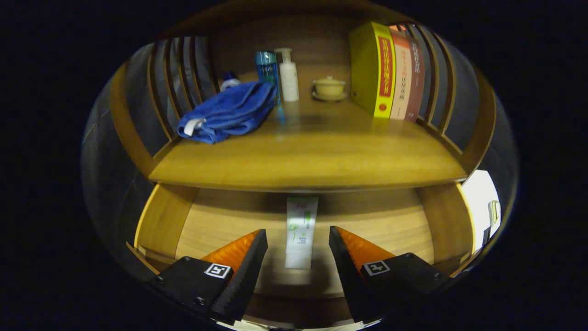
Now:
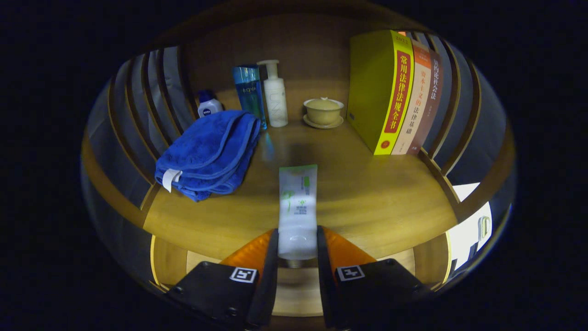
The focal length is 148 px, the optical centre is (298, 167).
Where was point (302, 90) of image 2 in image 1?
[311, 73]
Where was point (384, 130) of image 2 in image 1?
[379, 94]
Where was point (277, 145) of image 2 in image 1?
[289, 113]
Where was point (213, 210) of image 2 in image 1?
[227, 146]
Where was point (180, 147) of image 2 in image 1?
[207, 103]
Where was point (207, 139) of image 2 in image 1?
[233, 94]
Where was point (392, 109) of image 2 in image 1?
[382, 77]
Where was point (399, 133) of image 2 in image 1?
[393, 97]
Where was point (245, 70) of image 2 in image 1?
[264, 53]
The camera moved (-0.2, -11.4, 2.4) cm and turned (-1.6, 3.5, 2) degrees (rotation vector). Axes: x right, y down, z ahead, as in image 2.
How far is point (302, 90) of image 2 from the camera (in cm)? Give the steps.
Match in image 1: (311, 73)
Lens distortion: too large to triangulate
Estimated depth ~ 32.9 cm
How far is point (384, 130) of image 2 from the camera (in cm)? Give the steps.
Match in image 1: (379, 94)
Lens distortion: too large to triangulate
Estimated depth ~ 21.6 cm
